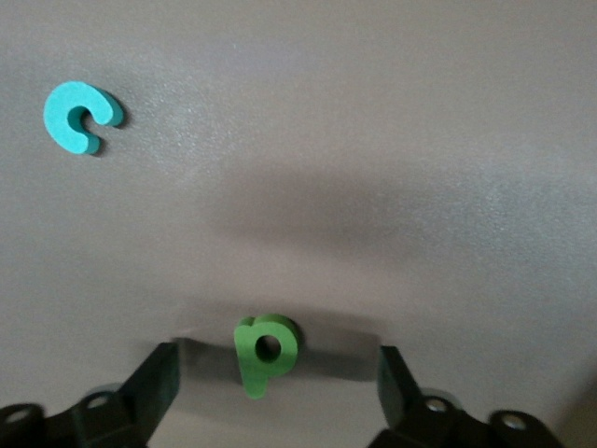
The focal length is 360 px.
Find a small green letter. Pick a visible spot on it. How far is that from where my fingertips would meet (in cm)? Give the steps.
Where the fingertips would meet: pixel (278, 364), depth ≈ 16.4 cm
Small green letter: pixel (259, 363), depth ≈ 14.4 cm
Ahead = object depth - fingertip depth = 14.4 - 16.4 = -2.0 cm
Right of the fingertips ≈ -0.6 cm
Down from the fingertips ≈ -0.8 cm
Straight-line distance = √(ahead² + right² + down²) = √((-2.0)² + (-0.6)² + (-0.8)²) = 2.2 cm
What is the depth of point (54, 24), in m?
0.13
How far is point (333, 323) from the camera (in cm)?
15.0
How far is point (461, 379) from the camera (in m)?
0.15
